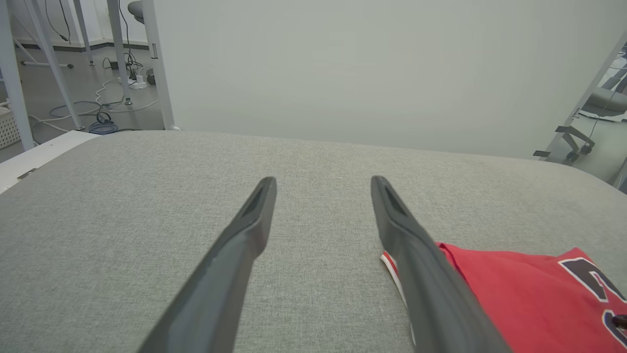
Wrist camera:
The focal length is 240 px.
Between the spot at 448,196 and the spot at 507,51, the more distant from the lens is the spot at 507,51.
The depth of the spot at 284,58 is 58 centimeters.
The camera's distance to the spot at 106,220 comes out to 23 centimeters.
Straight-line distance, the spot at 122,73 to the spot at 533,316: 174 centimeters.
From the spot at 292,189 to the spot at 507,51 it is 68 centimeters.
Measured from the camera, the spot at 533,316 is 17 centimeters away.
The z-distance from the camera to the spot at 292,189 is 30 centimeters.
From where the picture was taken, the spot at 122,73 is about 126 centimeters away.
